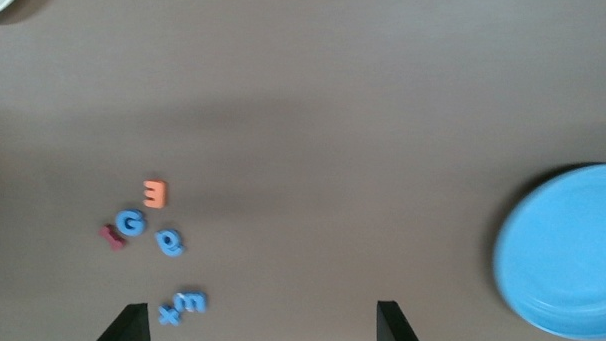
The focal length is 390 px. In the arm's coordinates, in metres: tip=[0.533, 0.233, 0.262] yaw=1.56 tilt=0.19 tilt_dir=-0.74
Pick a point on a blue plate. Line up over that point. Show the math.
Blue plate: at (555, 253)
Where the gripper would land: (306, 160)
Error right in the picture ≈ 0.270 m
Error up in the picture ≈ -0.100 m
Picture right, in the arm's axes = (cos(yaw), sin(yaw)) = (cos(1.56), sin(1.56)) = (0.011, 1.000)
Picture up, in the arm's axes = (-sin(yaw), cos(yaw)) = (-1.000, 0.011)
Move = error right * picture right + error up * picture up = 0.270 * (0.011, 1.000) + (-0.100) * (-1.000, 0.011) = (0.103, 0.269) m
New position = tip + move = (0.533, 0.233) + (0.103, 0.269) = (0.636, 0.502) m
Length of the move = sqrt(0.103^2 + 0.269^2) = 0.288 m
Already lined up (within 0.02 m)? 0.288 >= 0.02, so no
